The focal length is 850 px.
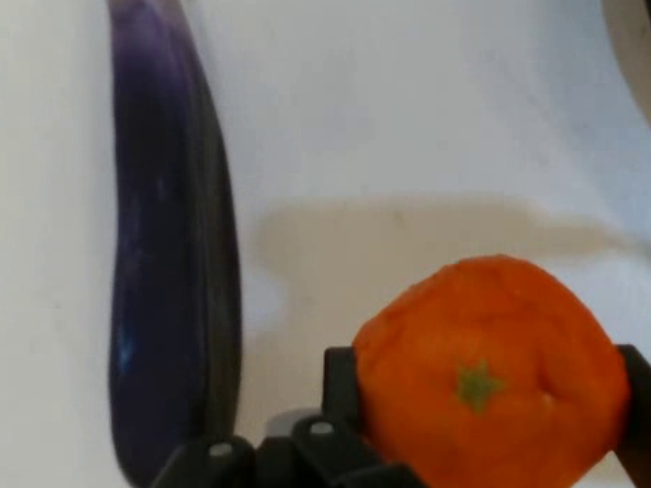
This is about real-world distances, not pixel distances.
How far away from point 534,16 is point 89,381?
20.7 cm

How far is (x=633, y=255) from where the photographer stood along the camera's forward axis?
0.282m

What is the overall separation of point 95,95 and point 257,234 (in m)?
0.083

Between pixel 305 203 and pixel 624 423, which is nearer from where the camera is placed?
pixel 624 423

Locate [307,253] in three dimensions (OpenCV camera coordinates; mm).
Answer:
(-7, 3, 305)

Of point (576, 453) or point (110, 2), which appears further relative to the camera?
point (110, 2)

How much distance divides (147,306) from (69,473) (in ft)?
0.327

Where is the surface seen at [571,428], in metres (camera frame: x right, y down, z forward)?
(0.044, 0.033, 0.154)

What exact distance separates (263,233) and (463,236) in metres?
0.072

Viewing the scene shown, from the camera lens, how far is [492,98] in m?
0.293

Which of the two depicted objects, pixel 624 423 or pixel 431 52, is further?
pixel 431 52

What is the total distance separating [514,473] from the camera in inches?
5.99

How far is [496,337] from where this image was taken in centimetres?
15.8

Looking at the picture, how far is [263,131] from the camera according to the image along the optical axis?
310 mm

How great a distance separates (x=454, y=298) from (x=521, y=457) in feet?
0.108

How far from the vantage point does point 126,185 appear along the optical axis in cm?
26.9

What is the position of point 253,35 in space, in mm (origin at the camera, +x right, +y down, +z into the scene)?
(-26, -76, 312)

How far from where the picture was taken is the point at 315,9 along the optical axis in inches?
12.11

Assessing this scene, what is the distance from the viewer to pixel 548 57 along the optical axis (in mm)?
290

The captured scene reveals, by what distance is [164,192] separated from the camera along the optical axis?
262 mm

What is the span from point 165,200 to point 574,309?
0.138m
